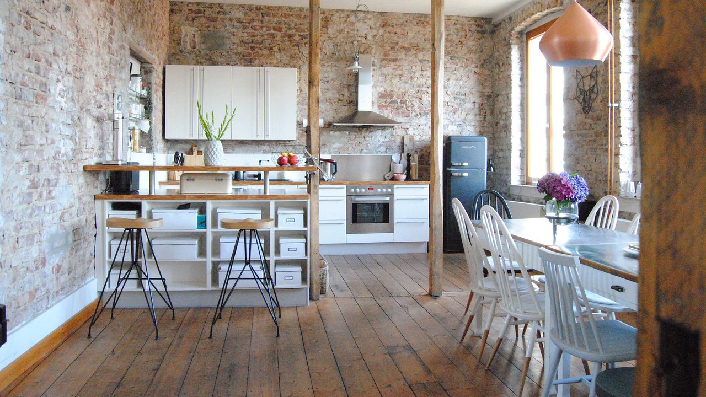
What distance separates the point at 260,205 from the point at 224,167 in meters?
0.55

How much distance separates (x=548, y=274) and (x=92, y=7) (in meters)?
3.81

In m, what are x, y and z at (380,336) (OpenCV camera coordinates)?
(0.19, 0.96, 3.55)

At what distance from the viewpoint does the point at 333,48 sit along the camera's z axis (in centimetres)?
732

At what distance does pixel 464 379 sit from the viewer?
9.26 ft

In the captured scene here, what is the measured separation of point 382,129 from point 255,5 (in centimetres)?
249

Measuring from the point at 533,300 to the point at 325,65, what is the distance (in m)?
5.22

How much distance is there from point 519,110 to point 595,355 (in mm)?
5542

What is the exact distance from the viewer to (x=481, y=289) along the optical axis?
3318mm

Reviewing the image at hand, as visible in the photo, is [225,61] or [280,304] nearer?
[280,304]

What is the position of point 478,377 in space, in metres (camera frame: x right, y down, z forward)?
(0.70, 1.00, 2.85)

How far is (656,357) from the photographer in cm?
71

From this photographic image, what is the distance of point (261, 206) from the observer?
450cm

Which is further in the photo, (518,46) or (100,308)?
(518,46)

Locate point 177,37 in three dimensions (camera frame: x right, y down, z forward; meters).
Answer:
(-2.40, -2.20, 6.99)

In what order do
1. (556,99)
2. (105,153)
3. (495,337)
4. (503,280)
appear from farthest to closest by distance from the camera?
(556,99) → (105,153) → (495,337) → (503,280)

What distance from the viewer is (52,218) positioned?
132 inches

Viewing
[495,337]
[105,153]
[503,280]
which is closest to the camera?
[503,280]

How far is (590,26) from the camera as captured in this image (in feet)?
9.50

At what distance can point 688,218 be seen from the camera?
0.67m

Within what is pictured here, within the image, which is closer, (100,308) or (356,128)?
(100,308)

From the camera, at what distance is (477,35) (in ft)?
25.2

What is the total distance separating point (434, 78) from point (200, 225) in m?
2.49
